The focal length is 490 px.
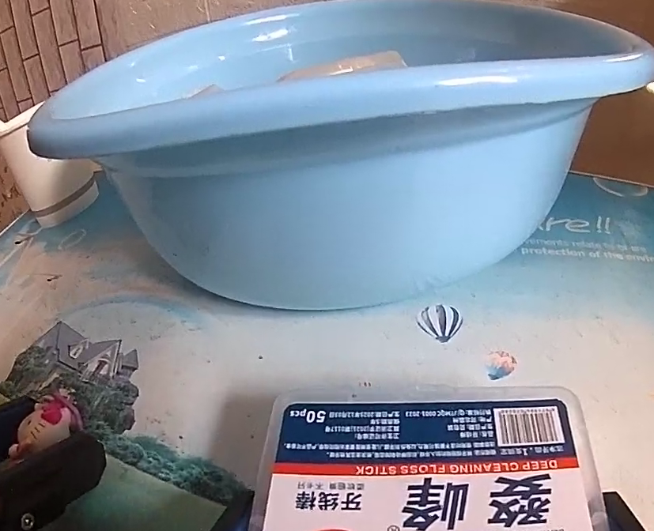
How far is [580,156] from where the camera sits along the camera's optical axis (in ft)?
2.020

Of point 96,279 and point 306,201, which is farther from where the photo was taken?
point 96,279

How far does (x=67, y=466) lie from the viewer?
12.1 centimetres

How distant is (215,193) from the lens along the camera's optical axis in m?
0.130

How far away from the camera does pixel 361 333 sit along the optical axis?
0.556 ft

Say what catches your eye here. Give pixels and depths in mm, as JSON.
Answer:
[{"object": "dental floss box", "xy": [431, 495], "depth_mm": 90}, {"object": "blue basin", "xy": [338, 156], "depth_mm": 115}, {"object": "worktop", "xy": [584, 314], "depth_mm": 162}]

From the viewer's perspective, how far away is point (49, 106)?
0.164 m

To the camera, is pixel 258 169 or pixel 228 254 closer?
pixel 258 169

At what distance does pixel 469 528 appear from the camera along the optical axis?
0.082 m

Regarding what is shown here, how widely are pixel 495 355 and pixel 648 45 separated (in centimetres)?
13.6

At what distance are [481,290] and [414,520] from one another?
0.112m

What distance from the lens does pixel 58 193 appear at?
0.304 m

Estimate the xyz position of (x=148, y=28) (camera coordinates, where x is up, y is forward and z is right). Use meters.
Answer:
(0.430, 0.753, -0.332)

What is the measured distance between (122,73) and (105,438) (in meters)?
0.178

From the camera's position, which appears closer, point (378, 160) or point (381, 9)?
point (378, 160)

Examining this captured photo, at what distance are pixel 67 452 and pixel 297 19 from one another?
275 millimetres

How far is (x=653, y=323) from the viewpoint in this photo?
0.152 metres

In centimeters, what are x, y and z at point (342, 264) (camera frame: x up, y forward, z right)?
(0.0, 14.9, 0.5)
